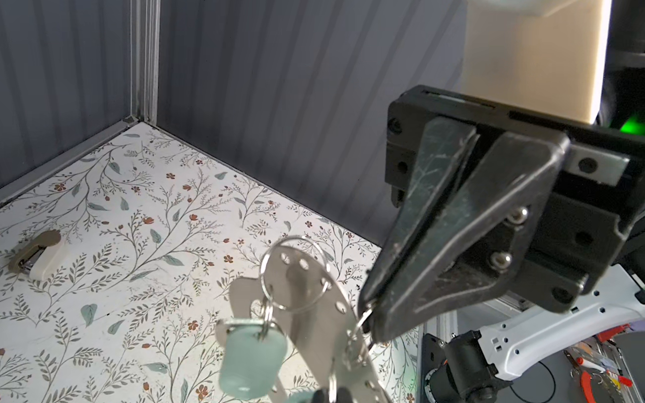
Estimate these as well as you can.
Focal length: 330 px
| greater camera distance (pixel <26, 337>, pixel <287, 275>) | pixel <26, 337> |
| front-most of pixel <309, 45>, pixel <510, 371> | pixel <510, 371> |
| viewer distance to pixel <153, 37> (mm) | 695 |
